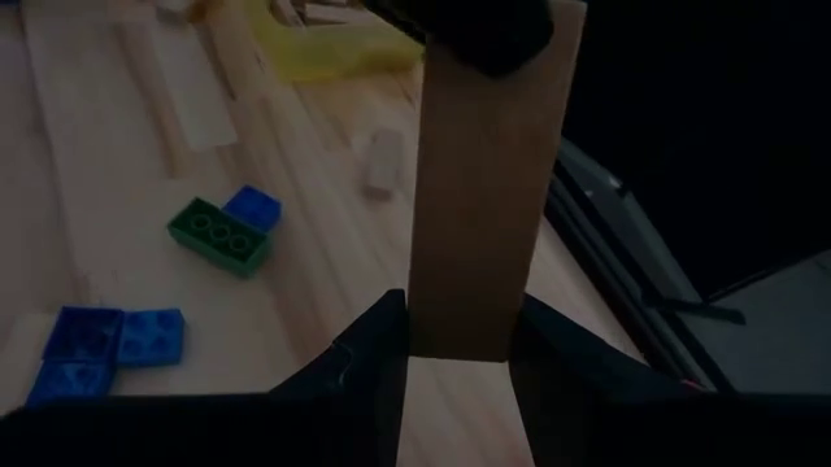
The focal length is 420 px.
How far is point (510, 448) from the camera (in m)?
0.308
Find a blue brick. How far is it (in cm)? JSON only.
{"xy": [153, 328], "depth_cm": 26.5}
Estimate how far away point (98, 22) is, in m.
0.404
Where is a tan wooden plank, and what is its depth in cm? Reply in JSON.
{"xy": [491, 118], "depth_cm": 8.0}
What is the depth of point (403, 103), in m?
0.463
